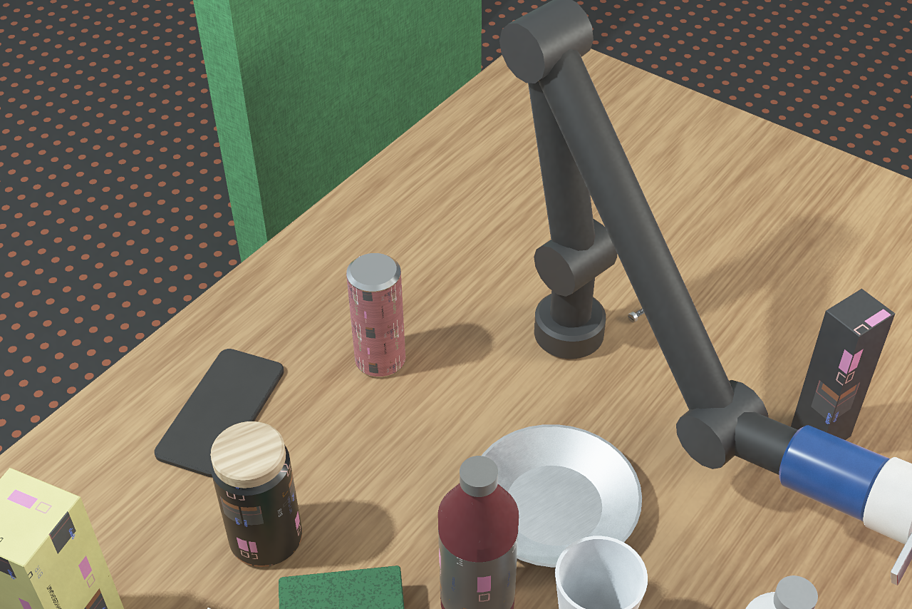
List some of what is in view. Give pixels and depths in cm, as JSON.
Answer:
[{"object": "phone", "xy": [218, 408], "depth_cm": 123.6}, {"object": "can", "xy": [376, 314], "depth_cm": 120.1}]

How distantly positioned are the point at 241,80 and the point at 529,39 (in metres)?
1.17

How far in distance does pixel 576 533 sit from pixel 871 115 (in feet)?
7.39

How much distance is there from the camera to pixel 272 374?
1.27 metres

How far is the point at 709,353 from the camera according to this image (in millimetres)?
1095

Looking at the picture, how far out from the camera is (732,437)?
1.08m

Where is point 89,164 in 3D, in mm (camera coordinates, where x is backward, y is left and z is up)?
(-2959, 882, 337)

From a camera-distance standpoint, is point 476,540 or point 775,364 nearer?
point 476,540

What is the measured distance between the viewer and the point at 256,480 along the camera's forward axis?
102.3 cm

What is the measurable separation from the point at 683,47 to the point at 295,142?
1.37 meters

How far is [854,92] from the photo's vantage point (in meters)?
3.14

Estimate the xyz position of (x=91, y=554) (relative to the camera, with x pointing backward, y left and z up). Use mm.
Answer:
(-979, 290, -199)

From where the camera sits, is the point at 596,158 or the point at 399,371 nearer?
the point at 596,158

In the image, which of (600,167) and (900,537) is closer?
(900,537)

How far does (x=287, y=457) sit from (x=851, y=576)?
1.692ft

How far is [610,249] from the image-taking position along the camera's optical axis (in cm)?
121.7

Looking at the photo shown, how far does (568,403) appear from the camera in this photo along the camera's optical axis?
1.25 m

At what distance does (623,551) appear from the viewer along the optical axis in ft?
3.33
